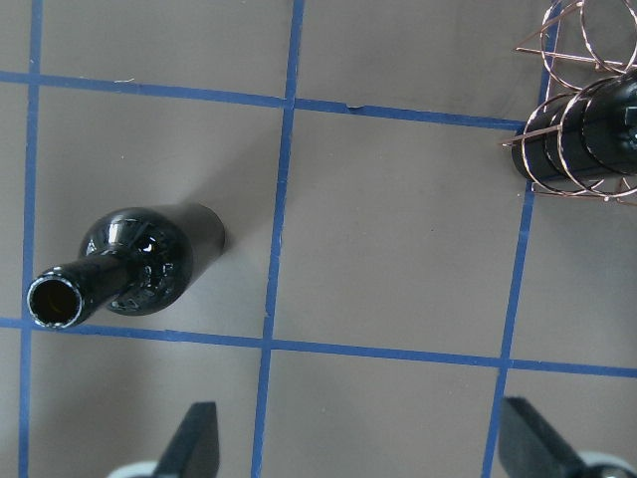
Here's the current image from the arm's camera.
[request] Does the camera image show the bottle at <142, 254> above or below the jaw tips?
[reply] In the camera image, the bottle at <142, 254> is above the jaw tips.
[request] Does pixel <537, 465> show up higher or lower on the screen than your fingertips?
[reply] In the photo, pixel <537, 465> appears lower than the fingertips.
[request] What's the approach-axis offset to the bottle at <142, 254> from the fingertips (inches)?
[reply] Approx. 4.8 inches.
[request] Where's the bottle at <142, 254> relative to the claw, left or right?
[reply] My answer: left.
